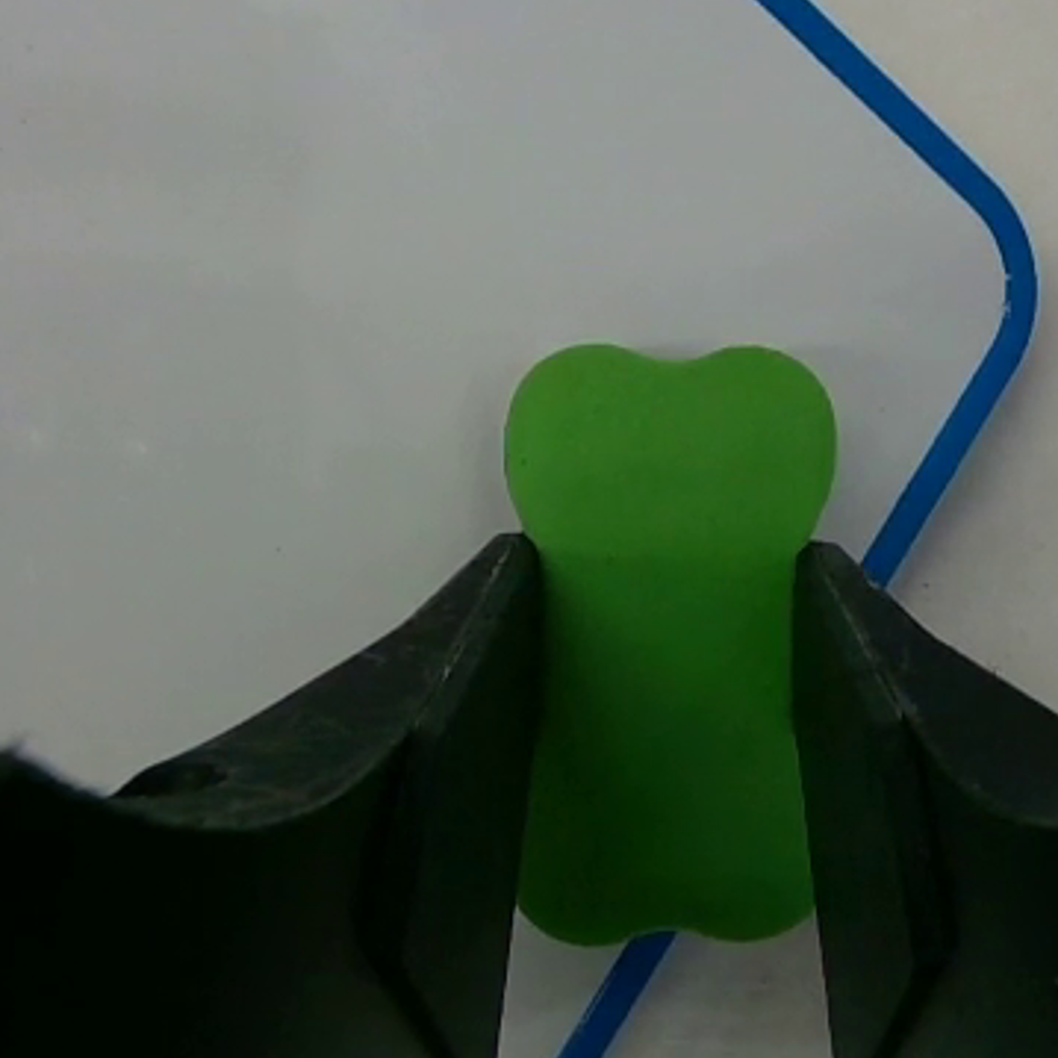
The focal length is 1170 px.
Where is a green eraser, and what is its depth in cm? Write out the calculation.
Location: (670, 732)
Edge pixels: (670, 361), (670, 929)
Apparent span = 929 − 361 = 568 px
Actual span ≈ 6.8 cm
Depth = focal length × actual span / apparent span = 1170 × 6.8 / 568 = 14.0 cm
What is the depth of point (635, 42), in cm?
24.0
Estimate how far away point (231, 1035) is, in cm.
5.5
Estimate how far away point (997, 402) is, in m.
0.197
